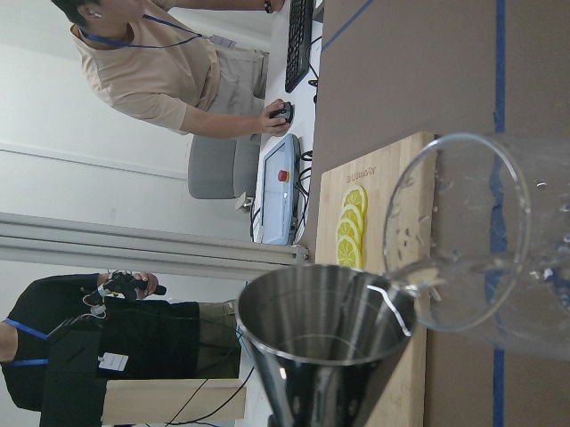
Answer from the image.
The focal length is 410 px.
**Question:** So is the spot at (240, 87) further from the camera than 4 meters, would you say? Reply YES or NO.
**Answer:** NO.

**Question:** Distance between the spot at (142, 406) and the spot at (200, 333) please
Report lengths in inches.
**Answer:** 17.2 inches

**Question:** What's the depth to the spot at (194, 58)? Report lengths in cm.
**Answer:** Somewhere near 149.3 centimeters.

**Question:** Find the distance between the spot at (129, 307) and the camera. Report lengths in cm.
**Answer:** The depth is 157.2 centimeters.

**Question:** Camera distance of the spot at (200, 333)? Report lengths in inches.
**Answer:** Its depth is about 61.9 inches.

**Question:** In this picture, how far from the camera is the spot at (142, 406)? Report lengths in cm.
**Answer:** Looks like 115.2 centimeters.

